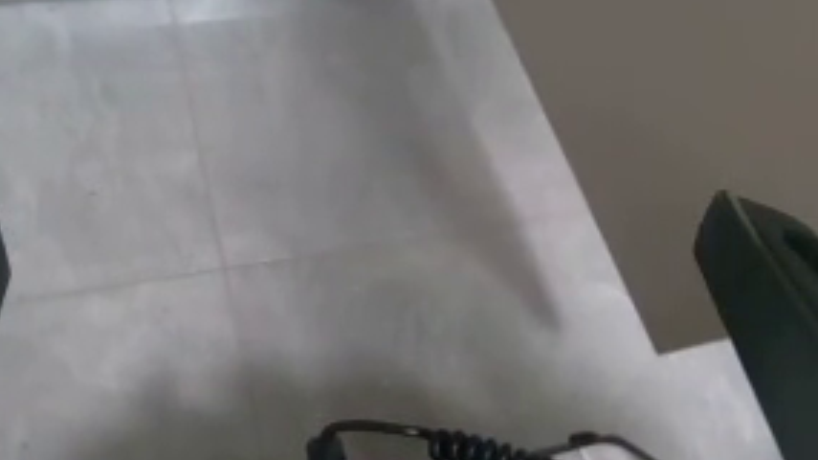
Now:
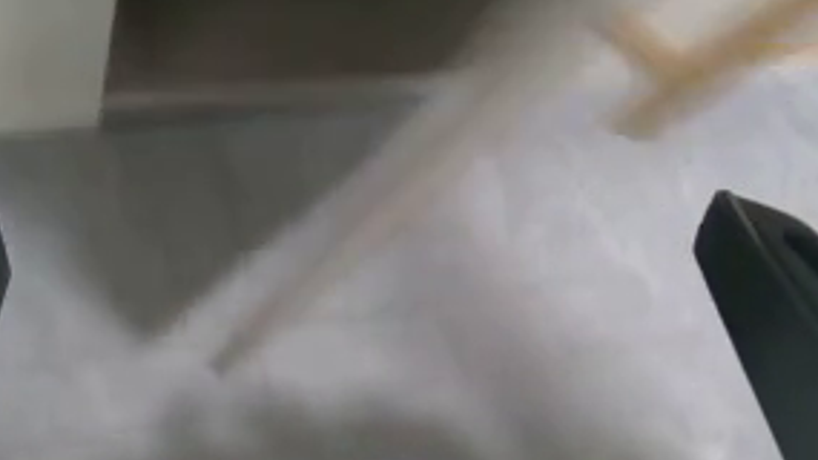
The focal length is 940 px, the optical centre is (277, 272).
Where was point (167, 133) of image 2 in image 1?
[118, 6]
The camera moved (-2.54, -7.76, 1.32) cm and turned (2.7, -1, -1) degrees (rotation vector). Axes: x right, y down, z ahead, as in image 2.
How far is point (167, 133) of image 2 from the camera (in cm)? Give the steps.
In image 1: (118, 6)
Lens distortion: small
With the camera's turn undone = (118, 6) rotated by (-2.7, 1, 1) degrees = (141, 51)
Disparity in y = 51 - 133 = -82 px
Pixels from centre = 51 - 272 = -221 px
Depth = (focal length × move down - pixels from centre × move ahead) / disparity = (940 × (-7.76) - (-221) × 1.32) / (-82) = (-7294.4 - (-291.72)) / (-82) = -7002.68 / (-82) = 85.4 cm
